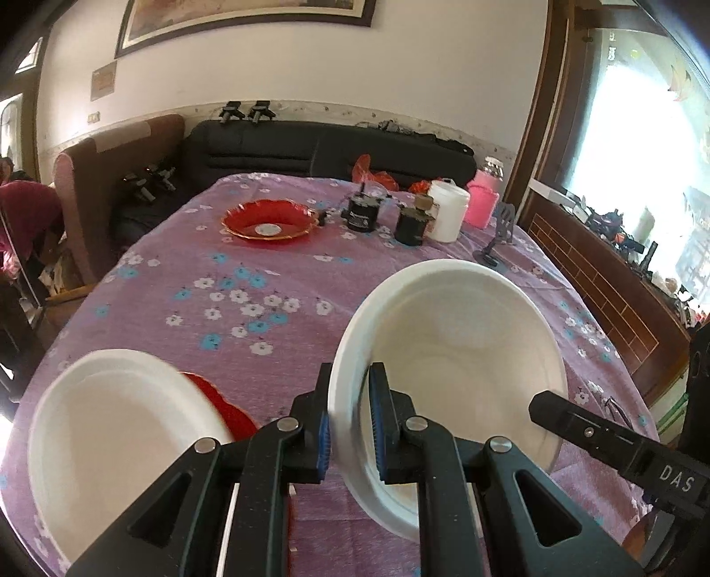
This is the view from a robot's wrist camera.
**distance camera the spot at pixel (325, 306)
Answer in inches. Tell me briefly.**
Estimated at 12.6 inches.

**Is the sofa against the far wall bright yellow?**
No, it's black.

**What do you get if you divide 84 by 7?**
Dividing 84 by 7 gives 12.

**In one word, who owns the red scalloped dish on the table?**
Unknown

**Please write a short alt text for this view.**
Black gripper jaws reach over a table with a floral cloth, holding a white bowl in a sitting room.

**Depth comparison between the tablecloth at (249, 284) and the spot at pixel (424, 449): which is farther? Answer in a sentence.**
It's the tablecloth at (249, 284).

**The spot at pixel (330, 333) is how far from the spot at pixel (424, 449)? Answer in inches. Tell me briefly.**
roughly 9.0 inches

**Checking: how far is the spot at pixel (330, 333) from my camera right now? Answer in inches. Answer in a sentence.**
It's roughly 11.4 inches from the lens.

